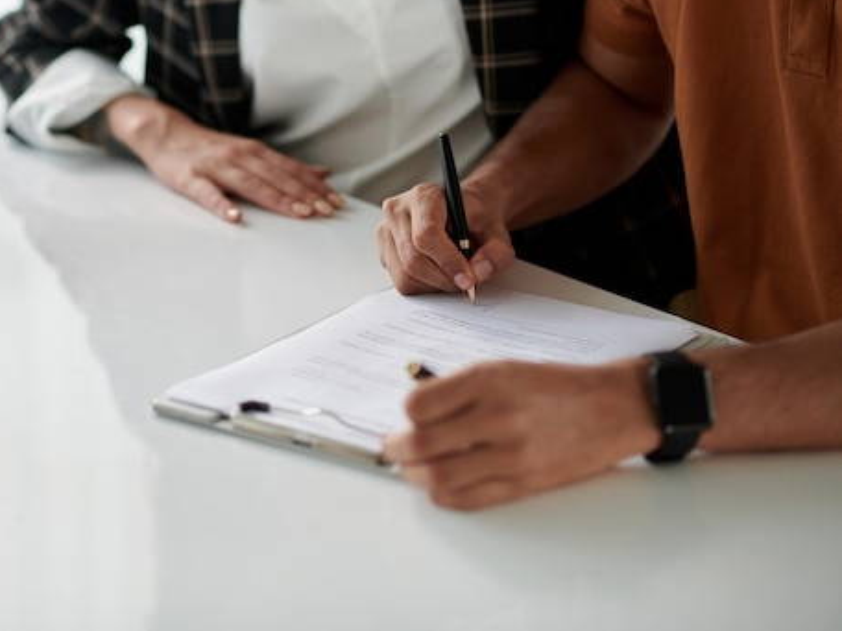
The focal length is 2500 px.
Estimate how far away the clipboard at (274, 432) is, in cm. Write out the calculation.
Edge pixels: (152, 403), (390, 463)
True size ≈ 17.0 cm
Size in pixels = √((390 - 152)² + (463 - 403)²) = 245 px
Distance = focal length × true size / size in pixels = 2500 × 17.0 / 245 = 173.5 cm
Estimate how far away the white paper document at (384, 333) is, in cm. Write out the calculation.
Edge pixels: (157, 405), (695, 333)
True size ≈ 39.8 cm
Size in pixels = √((695 - 157)² + (405 - 333)²) = 543 px
Distance = focal length × true size / size in pixels = 2500 × 39.8 / 543 = 183.2 cm
